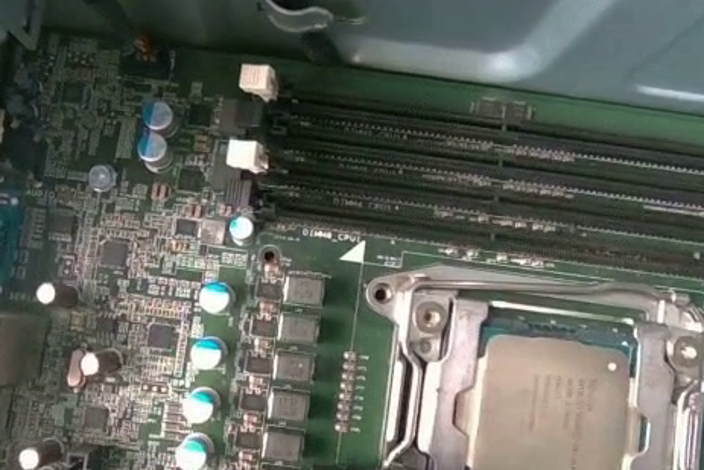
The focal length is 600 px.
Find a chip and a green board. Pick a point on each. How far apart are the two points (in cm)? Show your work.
Chip: at (301, 289), depth ≈ 16.2 cm
Green board: at (85, 104), depth ≈ 17.3 cm
Gap in the image plane ≈ 8.2 cm
Depth gap = 17.3 - 16.2 = 1.1 cm
Total distance = √(gap in the image plane² + depth gap²) = √(8.2² + 1.1²) = 8.3 cm
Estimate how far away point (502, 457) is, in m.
0.158
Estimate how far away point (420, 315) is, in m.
0.161
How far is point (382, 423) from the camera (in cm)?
16.6
